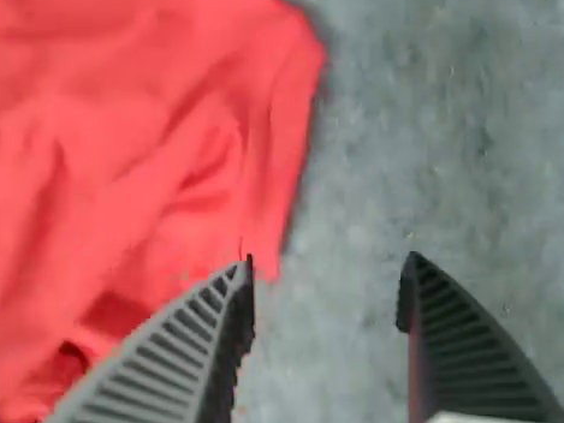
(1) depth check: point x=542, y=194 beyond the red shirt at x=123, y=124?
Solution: Yes.
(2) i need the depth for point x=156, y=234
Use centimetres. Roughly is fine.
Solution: 20 centimetres.
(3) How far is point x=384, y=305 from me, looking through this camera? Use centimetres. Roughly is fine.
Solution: 24 centimetres.
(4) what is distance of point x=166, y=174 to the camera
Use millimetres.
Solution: 183 millimetres.
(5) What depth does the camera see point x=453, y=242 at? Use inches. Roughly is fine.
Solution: 9 inches.
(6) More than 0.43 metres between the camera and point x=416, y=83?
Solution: No.
